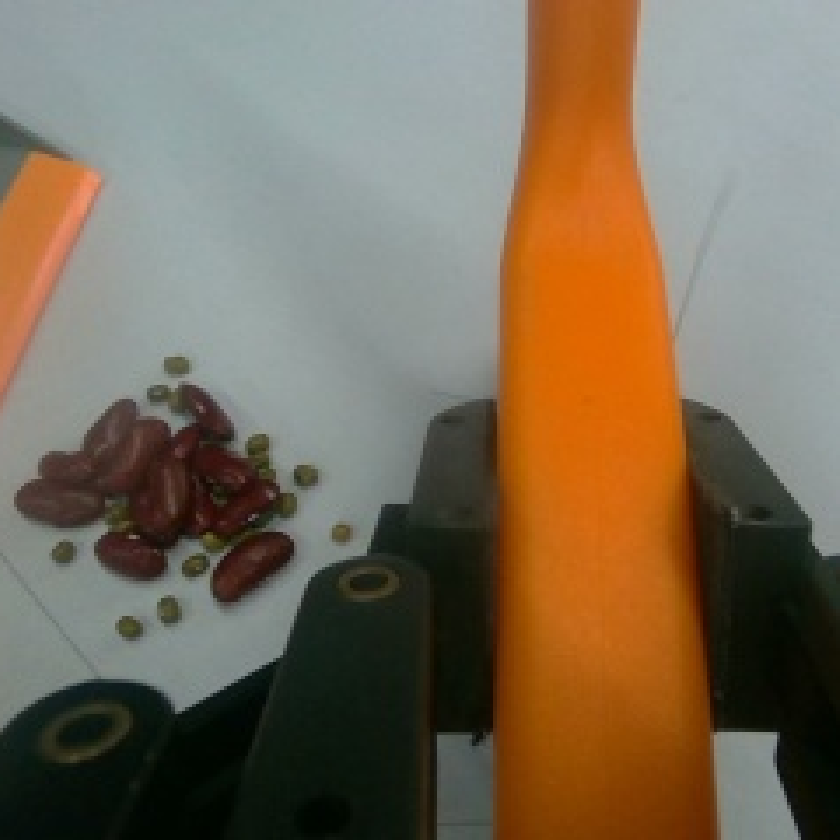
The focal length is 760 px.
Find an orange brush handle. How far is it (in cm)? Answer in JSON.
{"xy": [603, 673], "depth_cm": 7.6}
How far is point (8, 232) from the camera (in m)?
0.18
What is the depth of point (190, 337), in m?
0.18
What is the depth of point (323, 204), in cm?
19.8
